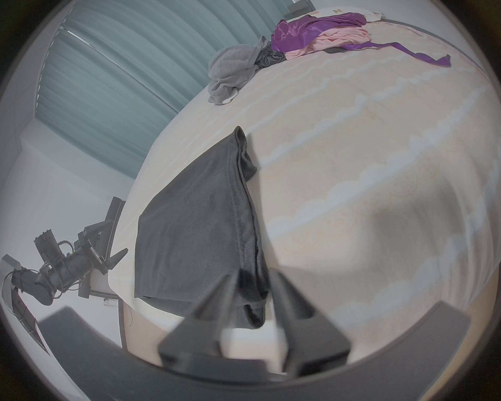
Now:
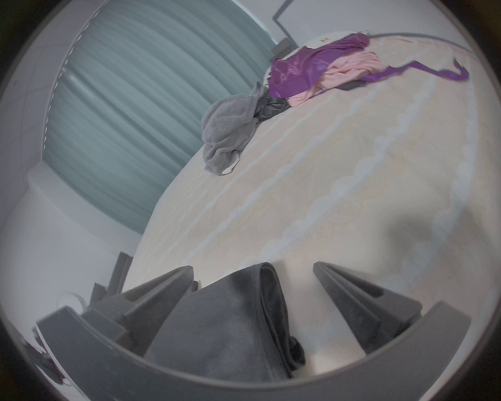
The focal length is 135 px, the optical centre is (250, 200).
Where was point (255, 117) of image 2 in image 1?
[256, 64]
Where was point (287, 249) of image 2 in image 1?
[256, 127]
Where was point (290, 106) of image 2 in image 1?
[285, 59]
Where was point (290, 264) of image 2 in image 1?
[256, 133]
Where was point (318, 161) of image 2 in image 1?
[286, 89]
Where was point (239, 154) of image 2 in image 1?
[237, 90]
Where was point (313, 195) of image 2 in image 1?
[277, 104]
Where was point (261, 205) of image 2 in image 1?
[247, 113]
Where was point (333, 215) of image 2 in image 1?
[283, 110]
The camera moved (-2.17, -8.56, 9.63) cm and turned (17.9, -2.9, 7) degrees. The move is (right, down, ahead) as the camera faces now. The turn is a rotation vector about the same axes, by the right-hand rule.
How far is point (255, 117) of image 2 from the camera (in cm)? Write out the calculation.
In image 1: (256, 64)
Lens distortion: too large to triangulate
Estimated depth ≈ 33.8 cm
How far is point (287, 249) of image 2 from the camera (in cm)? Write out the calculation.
In image 1: (256, 127)
Lens distortion: too large to triangulate
Estimated depth ≈ 10.7 cm
